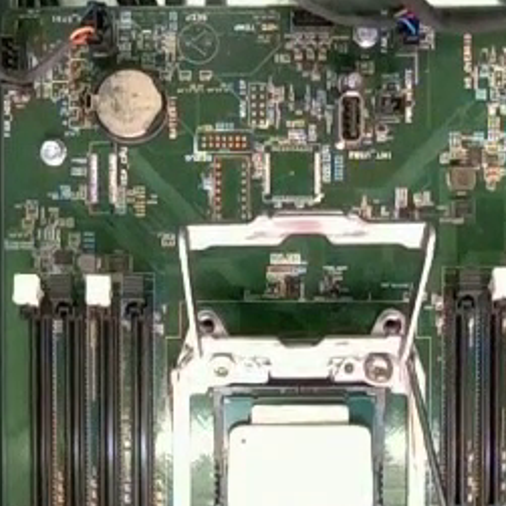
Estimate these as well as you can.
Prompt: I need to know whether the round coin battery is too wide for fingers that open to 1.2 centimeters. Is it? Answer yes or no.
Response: Yes.

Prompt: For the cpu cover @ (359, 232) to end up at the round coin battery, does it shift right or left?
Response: Left.

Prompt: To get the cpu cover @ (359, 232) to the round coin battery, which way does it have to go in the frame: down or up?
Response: Up.

